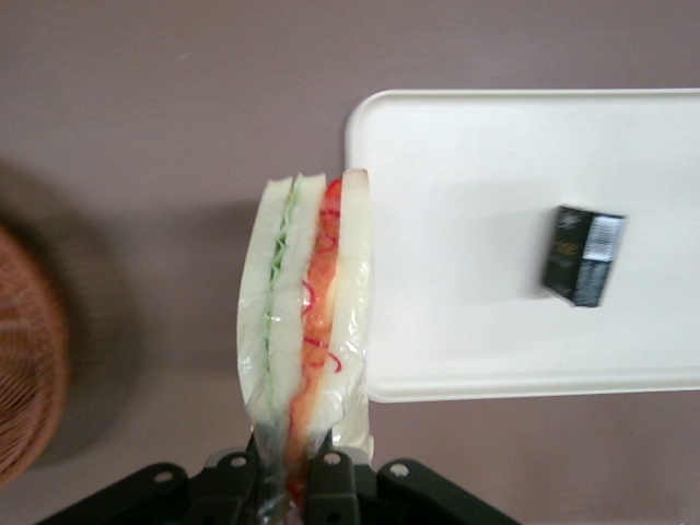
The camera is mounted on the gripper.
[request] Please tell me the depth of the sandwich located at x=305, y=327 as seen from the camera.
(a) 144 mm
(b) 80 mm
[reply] a
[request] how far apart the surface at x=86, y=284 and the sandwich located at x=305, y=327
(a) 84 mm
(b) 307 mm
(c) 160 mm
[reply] b
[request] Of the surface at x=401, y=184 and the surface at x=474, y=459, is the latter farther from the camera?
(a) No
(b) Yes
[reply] b
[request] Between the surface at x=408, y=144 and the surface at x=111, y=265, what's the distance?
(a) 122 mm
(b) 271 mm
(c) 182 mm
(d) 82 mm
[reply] b
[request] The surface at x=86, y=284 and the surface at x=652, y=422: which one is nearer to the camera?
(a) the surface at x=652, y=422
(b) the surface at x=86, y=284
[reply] b
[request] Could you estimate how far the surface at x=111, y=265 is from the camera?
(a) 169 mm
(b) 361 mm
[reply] b
